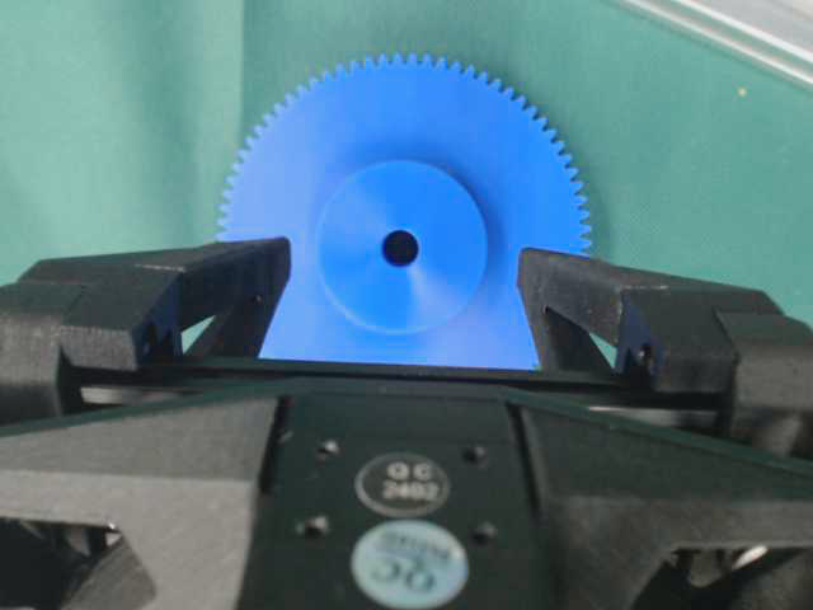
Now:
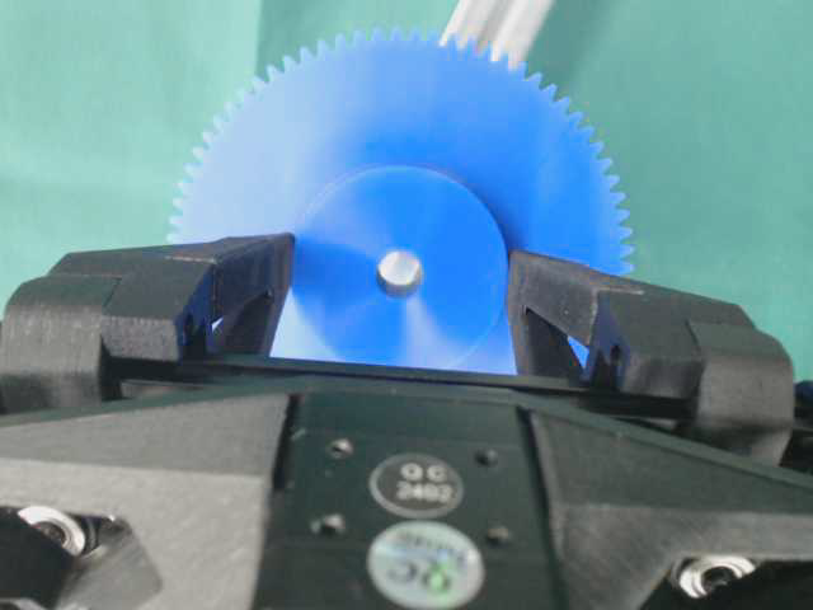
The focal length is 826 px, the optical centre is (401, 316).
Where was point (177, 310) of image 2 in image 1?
moved
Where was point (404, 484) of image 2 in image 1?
moved
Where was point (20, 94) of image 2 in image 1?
out of view
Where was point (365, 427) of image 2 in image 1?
moved
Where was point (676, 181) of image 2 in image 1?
out of view
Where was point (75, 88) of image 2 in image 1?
out of view
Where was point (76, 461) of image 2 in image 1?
moved
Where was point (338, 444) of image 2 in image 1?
moved
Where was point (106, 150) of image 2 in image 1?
out of view
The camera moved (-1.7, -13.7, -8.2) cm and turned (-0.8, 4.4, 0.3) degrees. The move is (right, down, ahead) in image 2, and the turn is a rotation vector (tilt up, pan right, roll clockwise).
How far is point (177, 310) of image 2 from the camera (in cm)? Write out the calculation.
In image 1: it moved, so can't triangulate
Depth by eye ≈ 11.6 cm
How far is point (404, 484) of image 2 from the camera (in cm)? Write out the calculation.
In image 1: it moved, so can't triangulate
Depth by eye ≈ 8.4 cm
